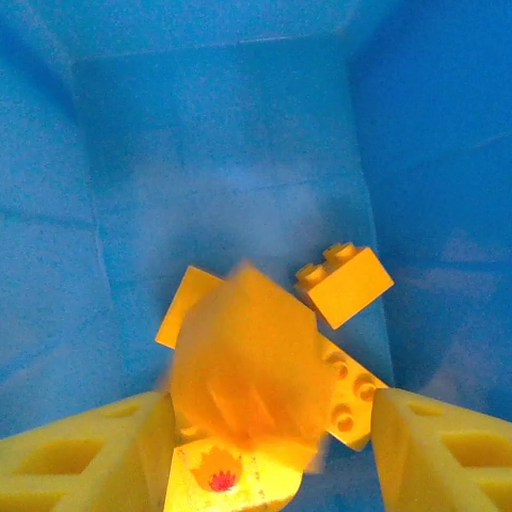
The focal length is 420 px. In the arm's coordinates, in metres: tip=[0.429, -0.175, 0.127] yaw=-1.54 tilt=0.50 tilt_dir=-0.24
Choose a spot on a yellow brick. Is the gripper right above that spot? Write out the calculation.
Yellow brick: at (339, 287)
Going straight down, the gripper lands at: (238, 339)
Error right in the image ≈ 0.038 m
Error up in the image ≈ 0.025 m
Image right, in the arm's axes = (cos(yaw), sin(yaw)) = (cos(-1.54), sin(-1.54)) = (0.031, -1.000)
Image up, in the arm's axes = (-sin(yaw), cos(yaw)) = (1.000, 0.031)
Move = error right · image right + error up · image up = 0.038 · (0.031, -1.000) + 0.025 · (1.000, 0.031) = (0.026, -0.037) m
Goal = tip + move = (0.429, -0.175) + (0.026, -0.037) = (0.455, -0.212) m
Length of the move = √(0.026² + (-0.037)²) = 0.045 m
Lined up (within 0.02 m)? 0.045 ≥ 0.02, so no
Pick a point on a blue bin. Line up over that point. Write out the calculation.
Blue bin: at (112, 144)
Going straight down, the gripper lands at: (238, 339)
Error right in the image ≈ -0.057 m
Error up in the image ≈ 0.089 m
Image right, in the arm's axes = (cos(yaw), sin(yaw)) = (cos(-1.54), sin(-1.54)) = (0.031, -1.000)
Image up, in the arm's axes = (-sin(yaw), cos(yaw)) = (1.000, 0.031)
Move = error right · image right + error up · image up = -0.057 · (0.031, -1.000) + 0.089 · (1.000, 0.031) = (0.087, 0.060) m
Goal = tip + move = (0.429, -0.175) + (0.087, 0.060) = (0.516, -0.115) m
Length of the move = √(0.087² + 0.060²) = 0.106 m
Lined up already (within 0.02 m)? 0.106 ≥ 0.02, so no
